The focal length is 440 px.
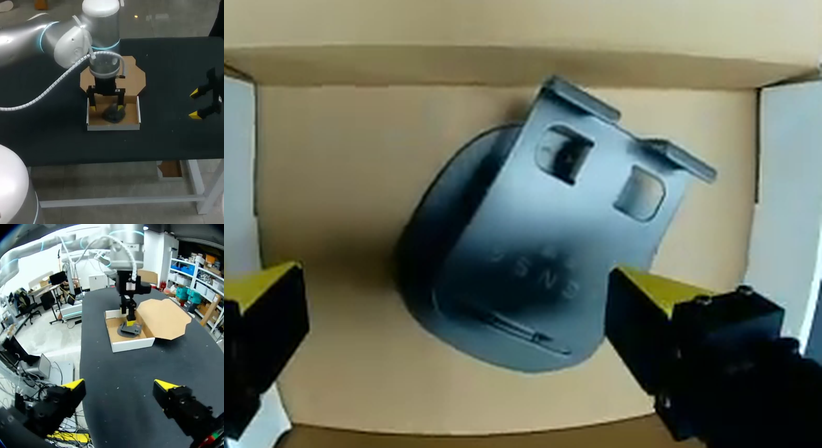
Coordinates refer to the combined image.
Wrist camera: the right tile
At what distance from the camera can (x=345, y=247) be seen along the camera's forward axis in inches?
5.45

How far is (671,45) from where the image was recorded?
0.097 meters

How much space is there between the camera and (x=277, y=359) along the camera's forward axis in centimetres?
8.7

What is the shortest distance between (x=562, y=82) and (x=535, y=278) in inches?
2.21

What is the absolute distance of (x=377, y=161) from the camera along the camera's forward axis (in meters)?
0.134

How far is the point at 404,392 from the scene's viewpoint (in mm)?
154

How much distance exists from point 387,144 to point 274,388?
10.5 cm

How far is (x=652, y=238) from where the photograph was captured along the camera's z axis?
0.132 meters

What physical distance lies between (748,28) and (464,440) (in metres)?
0.169

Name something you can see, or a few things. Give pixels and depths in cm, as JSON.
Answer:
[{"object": "phone stand", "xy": [523, 244], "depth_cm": 12.5}]

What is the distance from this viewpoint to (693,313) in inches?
3.03

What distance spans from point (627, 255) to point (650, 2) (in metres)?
0.073

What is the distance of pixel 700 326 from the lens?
0.237 ft

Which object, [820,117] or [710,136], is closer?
[820,117]

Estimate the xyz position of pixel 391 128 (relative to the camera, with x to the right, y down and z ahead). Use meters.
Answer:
(-0.041, -0.030, 0.132)

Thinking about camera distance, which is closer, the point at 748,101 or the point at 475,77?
the point at 475,77

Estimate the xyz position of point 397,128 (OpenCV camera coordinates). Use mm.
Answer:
(-39, -30, 132)
